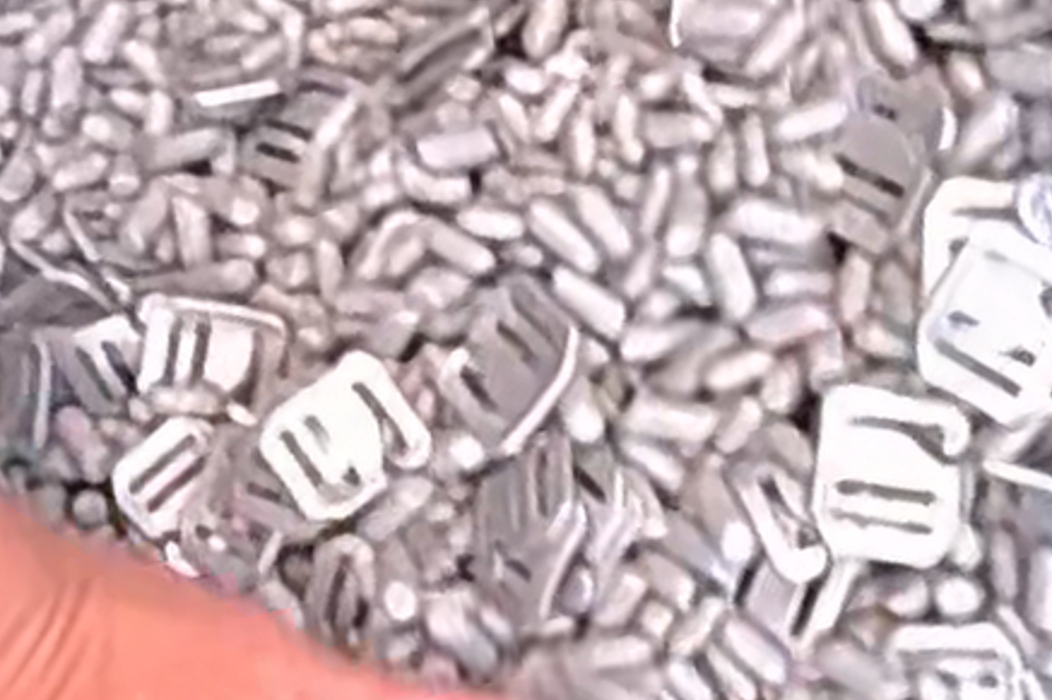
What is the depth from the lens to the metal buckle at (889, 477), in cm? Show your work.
Edge pixels: (887, 389), (887, 567)
Physical span across the line of sight ≈ 3.7 cm
Span in the image = 567 - 389 = 178 px
Focal length ≈ 1790 px
Distance from the camera = focal length * physical span / span in the image = 1790 * 3.7 / 178 = 37.2 cm
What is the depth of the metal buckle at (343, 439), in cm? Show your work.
Edge pixels: (278, 486), (406, 394)
Physical span across the line of sight ≈ 3.7 cm
Span in the image = sqrt((406 - 278)^2 + (486 - 394)^2) = 158 px
Distance from the camera = focal length * physical span / span in the image = 1790 * 3.7 / 158 = 41.9 cm
